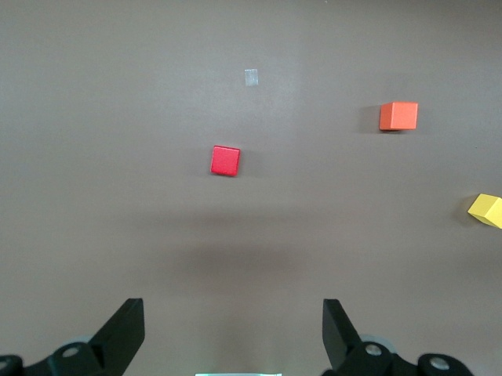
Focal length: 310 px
> How wide should I open the fingers to get around the red block at (225,157)?
5.0 centimetres.
> How far back from the lens is the red block at (225,157)?
55.4 centimetres.
